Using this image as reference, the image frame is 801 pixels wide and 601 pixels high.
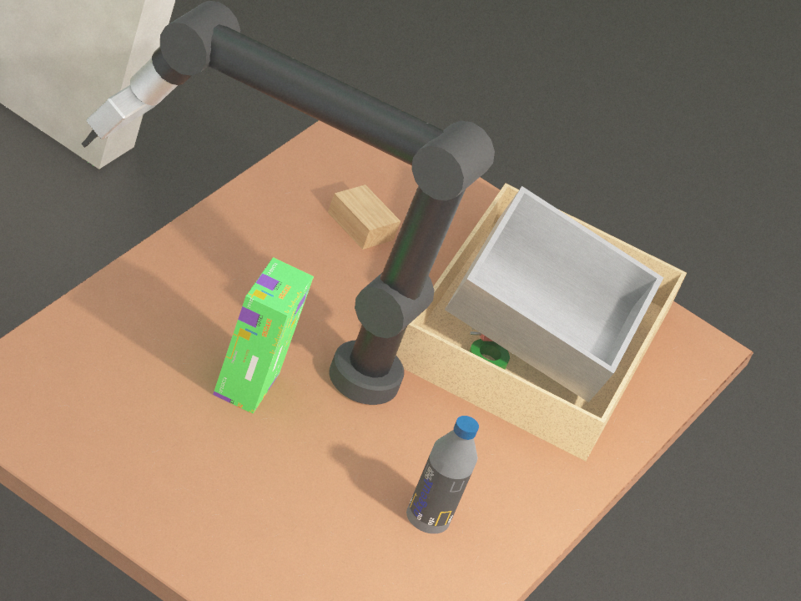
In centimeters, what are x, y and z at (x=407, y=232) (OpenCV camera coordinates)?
(0.9, -8.8, 326.2)

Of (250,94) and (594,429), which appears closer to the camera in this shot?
(594,429)

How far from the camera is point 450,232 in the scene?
3.761 metres

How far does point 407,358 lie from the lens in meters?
3.486

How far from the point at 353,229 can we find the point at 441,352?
305 mm

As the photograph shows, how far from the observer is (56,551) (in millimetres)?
4032

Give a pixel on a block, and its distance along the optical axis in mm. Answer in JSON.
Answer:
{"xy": [364, 216], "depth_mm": 3667}

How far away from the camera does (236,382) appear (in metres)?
3.321

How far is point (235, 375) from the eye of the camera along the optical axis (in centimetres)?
331.4

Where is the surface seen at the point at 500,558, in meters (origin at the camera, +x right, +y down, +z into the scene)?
(0.129, 0.334, 3.274)

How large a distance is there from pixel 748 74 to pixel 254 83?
102.38 inches

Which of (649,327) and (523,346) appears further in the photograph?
(649,327)

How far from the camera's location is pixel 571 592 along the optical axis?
4300 mm

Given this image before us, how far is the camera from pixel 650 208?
520.9 centimetres

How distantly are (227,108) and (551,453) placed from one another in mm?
1784

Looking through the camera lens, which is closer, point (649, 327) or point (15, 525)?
point (649, 327)

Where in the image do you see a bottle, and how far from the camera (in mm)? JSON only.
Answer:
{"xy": [444, 478], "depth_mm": 3207}

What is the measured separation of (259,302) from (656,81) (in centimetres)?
250.6

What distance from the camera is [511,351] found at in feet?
11.473
